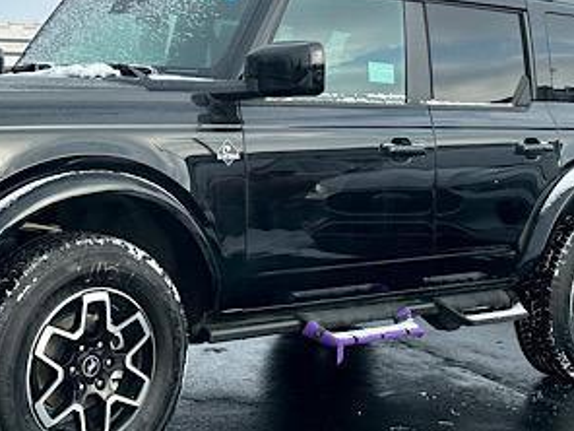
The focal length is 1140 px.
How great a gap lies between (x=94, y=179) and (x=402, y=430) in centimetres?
185

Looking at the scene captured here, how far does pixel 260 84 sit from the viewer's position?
4178mm

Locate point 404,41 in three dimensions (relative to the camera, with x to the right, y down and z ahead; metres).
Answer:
(0.52, -0.78, 5.13)

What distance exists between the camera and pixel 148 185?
3.99 meters

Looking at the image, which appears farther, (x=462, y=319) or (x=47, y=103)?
(x=462, y=319)

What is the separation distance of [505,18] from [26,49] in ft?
7.66

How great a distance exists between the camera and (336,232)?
15.1ft

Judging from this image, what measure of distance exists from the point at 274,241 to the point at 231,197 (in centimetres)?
27

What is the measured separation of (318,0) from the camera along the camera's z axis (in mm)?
4763

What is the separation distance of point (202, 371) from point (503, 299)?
153 cm

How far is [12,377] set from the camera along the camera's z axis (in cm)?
362

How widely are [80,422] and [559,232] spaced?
9.46 ft

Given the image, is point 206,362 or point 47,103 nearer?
point 47,103

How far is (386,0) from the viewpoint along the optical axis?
5040 millimetres

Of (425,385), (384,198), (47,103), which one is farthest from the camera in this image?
(425,385)

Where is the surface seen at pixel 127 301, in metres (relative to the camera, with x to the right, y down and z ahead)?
(-0.55, 0.30, 3.94)

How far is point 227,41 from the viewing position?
4.55 metres

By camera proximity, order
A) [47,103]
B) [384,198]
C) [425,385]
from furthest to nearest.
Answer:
[425,385], [384,198], [47,103]

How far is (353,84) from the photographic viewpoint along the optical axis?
488 centimetres

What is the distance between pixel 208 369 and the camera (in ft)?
19.2

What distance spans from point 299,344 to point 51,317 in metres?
2.98

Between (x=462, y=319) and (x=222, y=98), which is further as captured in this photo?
(x=462, y=319)

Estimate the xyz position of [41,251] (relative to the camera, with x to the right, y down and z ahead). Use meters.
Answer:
(-0.81, 0.12, 3.76)
